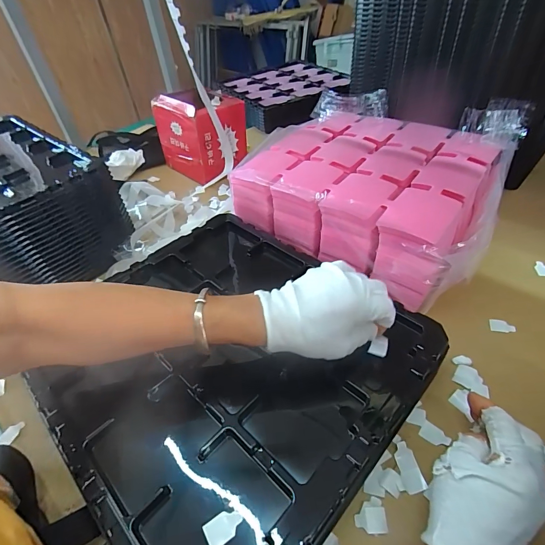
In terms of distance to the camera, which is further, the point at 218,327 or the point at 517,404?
the point at 517,404

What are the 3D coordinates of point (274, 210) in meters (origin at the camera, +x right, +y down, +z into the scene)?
(0.002, -0.090, 0.490)

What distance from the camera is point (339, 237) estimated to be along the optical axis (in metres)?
0.445

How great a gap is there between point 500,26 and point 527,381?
0.481 metres

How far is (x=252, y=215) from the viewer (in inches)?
20.42

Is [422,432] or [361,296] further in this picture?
[422,432]

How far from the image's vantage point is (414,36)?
57.8 centimetres

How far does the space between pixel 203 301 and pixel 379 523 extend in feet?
0.771

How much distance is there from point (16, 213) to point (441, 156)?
0.563 meters

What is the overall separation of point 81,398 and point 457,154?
1.803 ft

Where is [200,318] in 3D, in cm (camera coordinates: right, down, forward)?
(-6.2, 3.9, 29.1)

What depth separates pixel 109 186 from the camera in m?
0.479

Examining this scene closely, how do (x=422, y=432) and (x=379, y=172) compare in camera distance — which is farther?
(x=379, y=172)

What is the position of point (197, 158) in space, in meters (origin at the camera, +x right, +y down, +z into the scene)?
(-0.153, -0.234, 0.690)

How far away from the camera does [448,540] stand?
0.732ft

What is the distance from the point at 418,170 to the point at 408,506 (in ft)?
1.249

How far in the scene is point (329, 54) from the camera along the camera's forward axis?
193.2cm

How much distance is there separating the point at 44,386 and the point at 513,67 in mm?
729

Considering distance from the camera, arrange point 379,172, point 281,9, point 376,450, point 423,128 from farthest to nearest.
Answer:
point 281,9
point 423,128
point 379,172
point 376,450

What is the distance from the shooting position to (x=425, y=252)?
36.2cm

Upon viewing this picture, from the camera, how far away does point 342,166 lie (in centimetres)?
48.9

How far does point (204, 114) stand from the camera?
2.044 feet

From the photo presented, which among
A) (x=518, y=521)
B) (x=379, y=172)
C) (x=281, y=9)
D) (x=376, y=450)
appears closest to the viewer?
(x=518, y=521)
